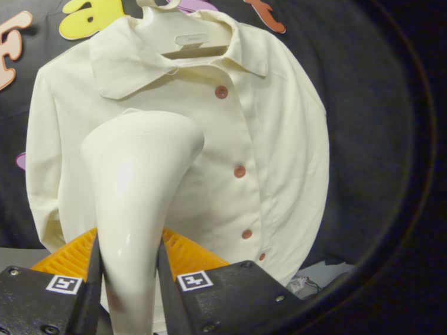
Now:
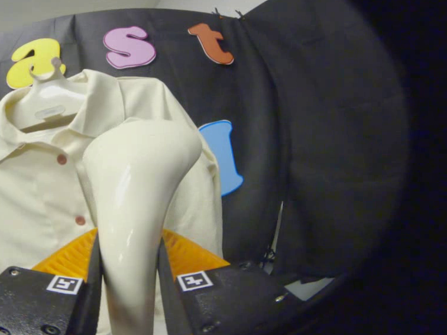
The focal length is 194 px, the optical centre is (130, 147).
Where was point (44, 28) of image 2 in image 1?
out of view
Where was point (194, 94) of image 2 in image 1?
hidden
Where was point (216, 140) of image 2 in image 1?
hidden
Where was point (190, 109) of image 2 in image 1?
hidden
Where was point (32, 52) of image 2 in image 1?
[87, 4]
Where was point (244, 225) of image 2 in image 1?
hidden
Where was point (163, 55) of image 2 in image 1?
hidden
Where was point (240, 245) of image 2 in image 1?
hidden
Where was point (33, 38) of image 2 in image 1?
out of view
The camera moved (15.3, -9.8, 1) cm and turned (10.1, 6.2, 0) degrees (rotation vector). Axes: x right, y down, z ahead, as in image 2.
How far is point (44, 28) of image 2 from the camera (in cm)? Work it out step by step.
Match in image 1: out of view, so can't triangulate
Estimated depth: about 58.5 cm
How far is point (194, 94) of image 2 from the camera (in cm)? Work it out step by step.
Match in image 1: hidden, so can't triangulate
Estimated depth: about 62.2 cm
